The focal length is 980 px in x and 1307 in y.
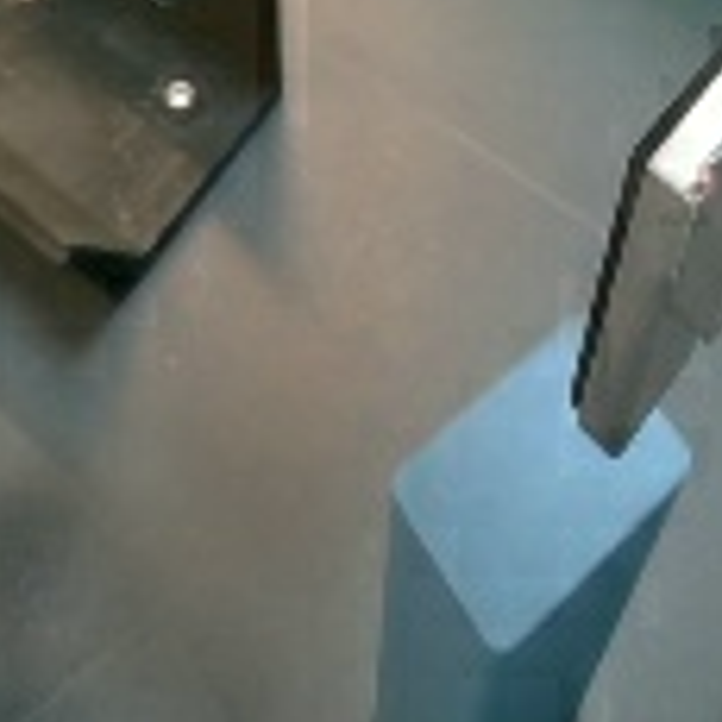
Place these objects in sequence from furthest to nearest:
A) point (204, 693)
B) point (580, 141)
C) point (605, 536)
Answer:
point (580, 141)
point (204, 693)
point (605, 536)

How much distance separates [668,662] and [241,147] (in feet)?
0.622

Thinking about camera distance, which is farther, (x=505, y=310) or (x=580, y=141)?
(x=580, y=141)

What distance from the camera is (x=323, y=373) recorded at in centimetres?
31.0

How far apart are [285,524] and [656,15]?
0.216 metres

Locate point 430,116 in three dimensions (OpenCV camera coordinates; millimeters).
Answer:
(25, -67, 357)

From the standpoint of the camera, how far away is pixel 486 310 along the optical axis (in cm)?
32.1

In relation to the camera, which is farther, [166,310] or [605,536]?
[166,310]

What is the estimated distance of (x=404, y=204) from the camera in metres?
0.340

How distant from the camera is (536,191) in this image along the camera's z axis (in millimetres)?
343

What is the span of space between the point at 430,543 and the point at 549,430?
0.029 m

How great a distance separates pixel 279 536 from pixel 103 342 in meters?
0.077

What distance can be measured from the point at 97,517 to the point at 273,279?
8.2 cm

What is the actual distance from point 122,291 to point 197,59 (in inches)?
3.02

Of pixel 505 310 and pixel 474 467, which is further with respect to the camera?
pixel 505 310

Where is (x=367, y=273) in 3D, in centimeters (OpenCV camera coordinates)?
(0.2, -2.2, 32.6)

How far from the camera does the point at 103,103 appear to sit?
347 mm

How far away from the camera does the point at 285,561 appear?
28.3cm

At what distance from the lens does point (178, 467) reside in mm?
294

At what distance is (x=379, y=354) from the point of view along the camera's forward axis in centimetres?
31.3

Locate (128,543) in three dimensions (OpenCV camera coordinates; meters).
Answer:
(-0.067, 0.039, 0.283)

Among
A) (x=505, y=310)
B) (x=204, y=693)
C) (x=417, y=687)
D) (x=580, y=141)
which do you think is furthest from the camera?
(x=580, y=141)

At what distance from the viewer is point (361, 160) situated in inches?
13.68
